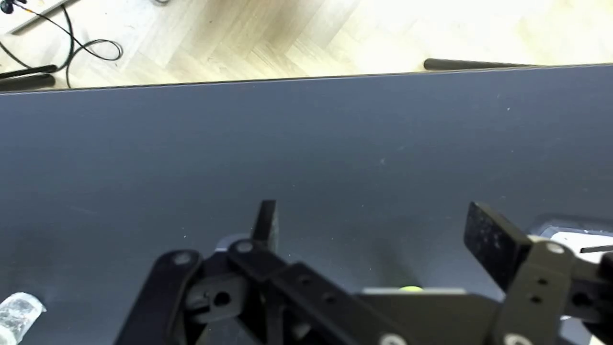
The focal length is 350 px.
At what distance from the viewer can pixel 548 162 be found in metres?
0.54

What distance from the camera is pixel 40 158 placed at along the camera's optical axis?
44.7cm

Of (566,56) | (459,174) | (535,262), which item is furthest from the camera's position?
(566,56)

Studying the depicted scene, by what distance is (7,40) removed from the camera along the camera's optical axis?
4.027 ft

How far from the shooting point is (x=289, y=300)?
8.7 centimetres

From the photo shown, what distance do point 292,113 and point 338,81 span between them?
7.5 cm

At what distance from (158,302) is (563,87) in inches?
23.57

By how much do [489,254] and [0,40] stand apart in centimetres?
165.1

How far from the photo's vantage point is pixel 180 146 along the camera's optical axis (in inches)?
18.29

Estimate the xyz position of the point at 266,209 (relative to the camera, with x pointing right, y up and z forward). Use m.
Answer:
(-0.018, -0.015, 0.147)

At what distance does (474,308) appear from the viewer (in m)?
0.09

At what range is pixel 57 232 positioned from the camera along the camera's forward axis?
483 millimetres

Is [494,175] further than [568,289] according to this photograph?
Yes

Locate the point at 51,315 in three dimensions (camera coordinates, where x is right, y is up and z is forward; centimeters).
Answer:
(-38.3, -21.1, 52.6)

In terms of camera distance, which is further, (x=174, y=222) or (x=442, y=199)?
(x=442, y=199)

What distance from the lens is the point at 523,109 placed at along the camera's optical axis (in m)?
0.51

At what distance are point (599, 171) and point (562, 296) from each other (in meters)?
0.62

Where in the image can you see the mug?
(410, 288)
